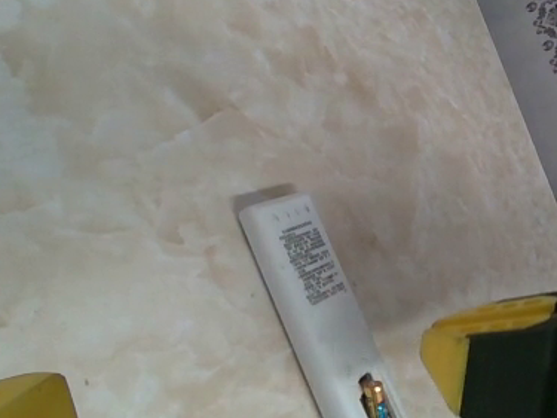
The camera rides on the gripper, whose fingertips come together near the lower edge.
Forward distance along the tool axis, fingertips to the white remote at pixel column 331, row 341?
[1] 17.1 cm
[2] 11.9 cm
1
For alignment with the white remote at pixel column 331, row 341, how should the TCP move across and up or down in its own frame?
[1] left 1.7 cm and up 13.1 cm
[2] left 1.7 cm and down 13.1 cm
2
